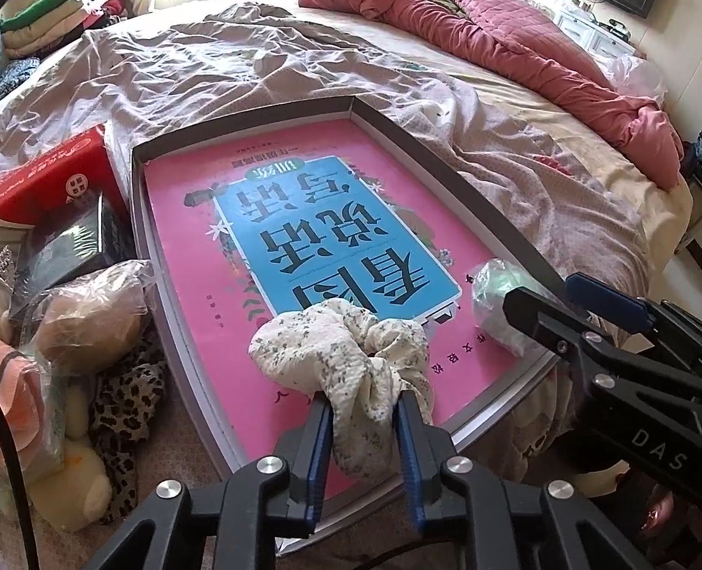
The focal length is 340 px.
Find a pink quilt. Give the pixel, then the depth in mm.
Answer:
[508, 42], 549 mm

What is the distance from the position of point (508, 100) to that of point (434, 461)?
63.1cm

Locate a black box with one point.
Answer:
(76,244)

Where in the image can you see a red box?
(27, 190)

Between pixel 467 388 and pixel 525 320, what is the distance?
59mm

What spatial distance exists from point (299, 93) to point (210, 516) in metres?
0.42

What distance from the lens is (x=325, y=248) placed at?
217 millimetres

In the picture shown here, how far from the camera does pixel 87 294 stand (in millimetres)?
105

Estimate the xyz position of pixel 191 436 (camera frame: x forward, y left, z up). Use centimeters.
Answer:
(13.7, 7.8, -7.1)

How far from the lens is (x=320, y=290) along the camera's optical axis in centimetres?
19.9

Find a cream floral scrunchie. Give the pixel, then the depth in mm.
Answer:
(338,348), 119 mm

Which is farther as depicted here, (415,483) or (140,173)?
(140,173)

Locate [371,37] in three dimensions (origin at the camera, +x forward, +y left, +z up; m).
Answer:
(0.625, -0.039, 0.579)

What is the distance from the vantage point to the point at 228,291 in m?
0.19

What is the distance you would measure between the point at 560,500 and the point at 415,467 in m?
0.04

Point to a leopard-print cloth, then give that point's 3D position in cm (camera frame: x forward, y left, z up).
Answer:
(120, 397), at (13.0, 11.5, -5.2)

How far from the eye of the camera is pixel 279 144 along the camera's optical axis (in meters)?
0.28

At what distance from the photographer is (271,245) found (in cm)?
21.2

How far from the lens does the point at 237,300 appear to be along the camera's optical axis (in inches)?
7.32

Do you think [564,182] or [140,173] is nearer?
[140,173]

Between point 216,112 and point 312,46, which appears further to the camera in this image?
point 312,46

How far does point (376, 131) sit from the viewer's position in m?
0.30

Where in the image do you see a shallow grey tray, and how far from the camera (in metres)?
(453, 173), 0.246 metres
